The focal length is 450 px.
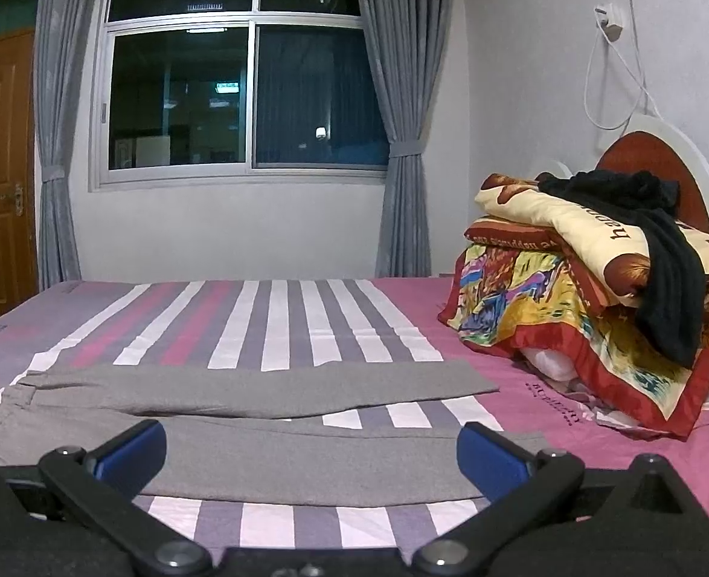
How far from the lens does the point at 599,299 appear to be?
69.3 cm

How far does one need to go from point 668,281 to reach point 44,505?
803 mm

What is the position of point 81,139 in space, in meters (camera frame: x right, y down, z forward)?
(-1.324, -0.768, 1.790)

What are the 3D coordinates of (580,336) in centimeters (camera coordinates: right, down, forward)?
(40.9, 7.9, 72.1)

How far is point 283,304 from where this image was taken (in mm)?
1230

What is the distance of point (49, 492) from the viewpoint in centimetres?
6.7

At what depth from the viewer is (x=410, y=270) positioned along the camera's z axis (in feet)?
7.264

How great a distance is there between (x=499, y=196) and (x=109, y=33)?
2070mm

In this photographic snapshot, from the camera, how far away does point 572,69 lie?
1.358 meters

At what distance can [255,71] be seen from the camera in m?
2.020

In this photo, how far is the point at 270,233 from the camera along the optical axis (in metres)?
2.122

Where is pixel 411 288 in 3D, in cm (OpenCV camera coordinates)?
(19.5, -0.2, 150.3)

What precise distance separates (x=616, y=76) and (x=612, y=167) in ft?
1.112

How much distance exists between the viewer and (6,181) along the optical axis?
1663 mm

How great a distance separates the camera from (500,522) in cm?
6.2

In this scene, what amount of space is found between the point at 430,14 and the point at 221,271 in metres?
1.763

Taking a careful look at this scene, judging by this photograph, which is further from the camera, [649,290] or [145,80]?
[145,80]

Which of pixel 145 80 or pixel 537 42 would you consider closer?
pixel 537 42

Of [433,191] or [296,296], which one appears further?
[433,191]

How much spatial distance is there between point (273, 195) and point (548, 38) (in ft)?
4.797

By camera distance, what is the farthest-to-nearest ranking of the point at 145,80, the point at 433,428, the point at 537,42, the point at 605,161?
the point at 145,80, the point at 537,42, the point at 605,161, the point at 433,428

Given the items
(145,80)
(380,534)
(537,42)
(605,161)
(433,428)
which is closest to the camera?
(380,534)

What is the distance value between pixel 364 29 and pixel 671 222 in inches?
74.51
